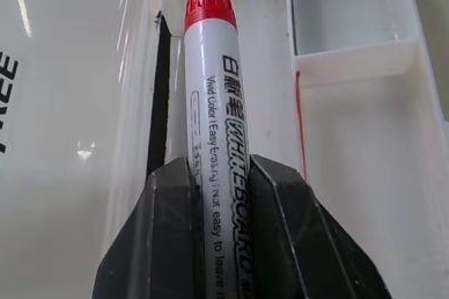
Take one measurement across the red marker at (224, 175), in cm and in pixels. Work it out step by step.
Actual size ≈ 1.0 cm
Edge pixels: (195, 177), (248, 174)
Size in pixels = √((248 - 195)² + (177 - 174)²) = 53 px
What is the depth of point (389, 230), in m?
0.127
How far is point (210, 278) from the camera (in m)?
0.077
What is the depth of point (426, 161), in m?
0.133
